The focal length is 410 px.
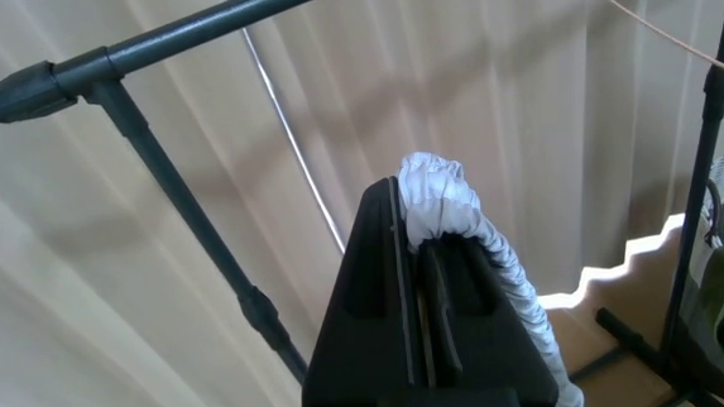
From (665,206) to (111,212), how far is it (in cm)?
138.5

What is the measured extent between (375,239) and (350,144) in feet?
2.065

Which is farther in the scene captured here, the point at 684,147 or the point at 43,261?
the point at 684,147

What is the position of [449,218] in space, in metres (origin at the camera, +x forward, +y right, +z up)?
(0.089, 0.019, -0.003)

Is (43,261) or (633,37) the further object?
(633,37)

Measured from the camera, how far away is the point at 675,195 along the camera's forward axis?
117.4 cm

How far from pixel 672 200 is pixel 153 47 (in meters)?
1.386

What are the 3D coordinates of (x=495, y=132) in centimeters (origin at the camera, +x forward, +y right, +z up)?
(81.3, 26.5, 14.3)

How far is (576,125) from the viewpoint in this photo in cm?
88.9

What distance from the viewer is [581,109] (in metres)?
0.870

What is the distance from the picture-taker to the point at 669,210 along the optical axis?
1207 millimetres

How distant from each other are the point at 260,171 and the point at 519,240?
661 mm

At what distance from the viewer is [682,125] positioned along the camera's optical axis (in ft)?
3.349

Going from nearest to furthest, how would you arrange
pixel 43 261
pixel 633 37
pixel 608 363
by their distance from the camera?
pixel 43 261 → pixel 633 37 → pixel 608 363

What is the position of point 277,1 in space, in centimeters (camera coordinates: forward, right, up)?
(32.2, -6.6, 15.7)

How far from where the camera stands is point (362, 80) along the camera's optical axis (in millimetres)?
658

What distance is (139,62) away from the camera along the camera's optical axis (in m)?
0.314

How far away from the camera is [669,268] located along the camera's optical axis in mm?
1210

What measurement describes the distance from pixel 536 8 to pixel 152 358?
94.1cm

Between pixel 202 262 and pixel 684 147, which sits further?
pixel 684 147

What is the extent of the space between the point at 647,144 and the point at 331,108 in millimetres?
841

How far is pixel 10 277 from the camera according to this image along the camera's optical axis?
24.04 inches

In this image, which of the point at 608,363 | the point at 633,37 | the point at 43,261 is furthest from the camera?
the point at 608,363
